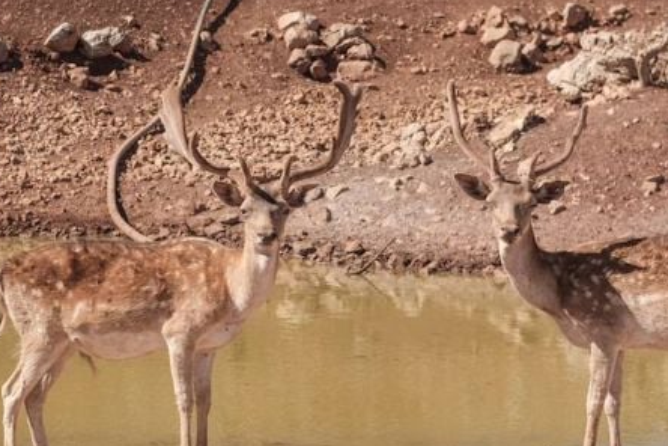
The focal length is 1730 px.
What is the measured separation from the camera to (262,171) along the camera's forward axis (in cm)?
2608

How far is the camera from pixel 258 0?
3243 centimetres

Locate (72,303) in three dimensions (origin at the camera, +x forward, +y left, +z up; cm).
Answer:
(1271, 190, -58)

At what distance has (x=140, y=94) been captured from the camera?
29668mm

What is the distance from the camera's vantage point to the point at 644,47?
28194 millimetres

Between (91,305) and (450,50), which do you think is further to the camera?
(450,50)

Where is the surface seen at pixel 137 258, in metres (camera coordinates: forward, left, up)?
(13.03, 1.47, -0.26)

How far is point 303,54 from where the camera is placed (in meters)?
30.0

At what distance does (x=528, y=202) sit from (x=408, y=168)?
489 inches

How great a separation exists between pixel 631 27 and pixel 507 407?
15.2 m

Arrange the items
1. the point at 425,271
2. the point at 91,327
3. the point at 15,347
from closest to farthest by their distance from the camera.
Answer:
the point at 91,327 < the point at 15,347 < the point at 425,271

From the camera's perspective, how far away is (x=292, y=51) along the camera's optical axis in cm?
3023

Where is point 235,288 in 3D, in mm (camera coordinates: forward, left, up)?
(12848, 727, -483)

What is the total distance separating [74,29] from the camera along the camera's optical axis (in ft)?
101

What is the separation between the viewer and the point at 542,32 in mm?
30550

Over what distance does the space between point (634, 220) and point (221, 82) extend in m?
9.06

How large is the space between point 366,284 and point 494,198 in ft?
29.8

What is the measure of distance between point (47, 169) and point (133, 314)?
48.6 feet

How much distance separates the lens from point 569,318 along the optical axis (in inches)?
521

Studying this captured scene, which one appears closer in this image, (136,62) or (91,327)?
(91,327)

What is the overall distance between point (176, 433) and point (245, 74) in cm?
1522

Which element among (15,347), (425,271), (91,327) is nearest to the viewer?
(91,327)

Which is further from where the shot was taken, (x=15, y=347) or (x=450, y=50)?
(x=450, y=50)
